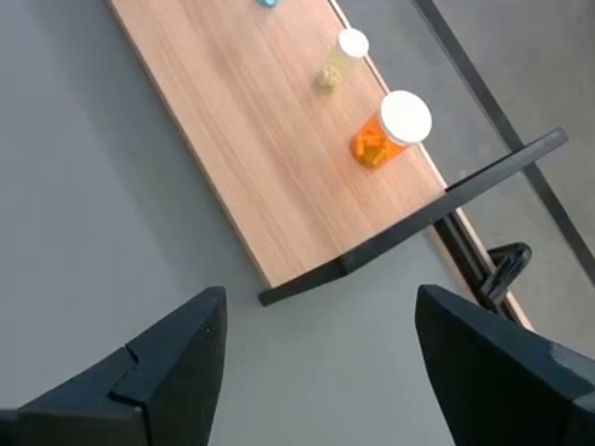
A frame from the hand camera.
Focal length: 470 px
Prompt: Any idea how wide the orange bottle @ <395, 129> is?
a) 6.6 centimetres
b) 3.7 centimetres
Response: b)

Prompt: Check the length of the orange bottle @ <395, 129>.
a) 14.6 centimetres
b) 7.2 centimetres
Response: b)

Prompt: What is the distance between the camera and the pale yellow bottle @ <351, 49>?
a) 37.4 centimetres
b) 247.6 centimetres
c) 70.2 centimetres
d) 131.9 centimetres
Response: a)

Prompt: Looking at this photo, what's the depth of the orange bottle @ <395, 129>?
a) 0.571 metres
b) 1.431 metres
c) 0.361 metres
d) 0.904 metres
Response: c)

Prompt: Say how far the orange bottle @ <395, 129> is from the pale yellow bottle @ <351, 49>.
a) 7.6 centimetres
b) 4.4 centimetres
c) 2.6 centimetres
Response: a)

